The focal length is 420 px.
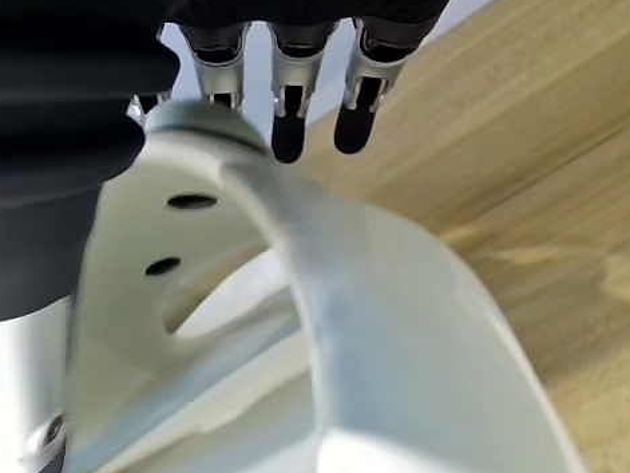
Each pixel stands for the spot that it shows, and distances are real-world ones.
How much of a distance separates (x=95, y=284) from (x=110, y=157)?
0.113 meters

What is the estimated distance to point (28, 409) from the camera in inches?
2.91

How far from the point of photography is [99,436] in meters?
0.134

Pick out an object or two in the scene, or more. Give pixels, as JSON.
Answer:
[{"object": "slipper", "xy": [387, 331]}]

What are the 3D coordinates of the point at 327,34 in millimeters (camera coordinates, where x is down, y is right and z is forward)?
(-54, 3, 113)

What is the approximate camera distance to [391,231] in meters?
0.127

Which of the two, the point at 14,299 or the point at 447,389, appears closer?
the point at 14,299

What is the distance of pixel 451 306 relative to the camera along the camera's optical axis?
0.119 meters

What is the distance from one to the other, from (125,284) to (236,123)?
8.3 centimetres

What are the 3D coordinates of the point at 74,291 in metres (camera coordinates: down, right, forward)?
(0.010, -0.042, 0.070)

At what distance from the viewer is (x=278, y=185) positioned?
110 millimetres

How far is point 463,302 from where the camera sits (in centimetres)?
12.6

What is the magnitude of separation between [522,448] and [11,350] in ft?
0.353

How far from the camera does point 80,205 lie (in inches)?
2.40

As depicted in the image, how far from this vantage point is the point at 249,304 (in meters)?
0.185

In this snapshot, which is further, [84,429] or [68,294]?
[84,429]

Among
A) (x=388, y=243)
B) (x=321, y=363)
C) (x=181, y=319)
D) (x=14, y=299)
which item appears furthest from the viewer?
(x=181, y=319)

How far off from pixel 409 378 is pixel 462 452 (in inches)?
0.61
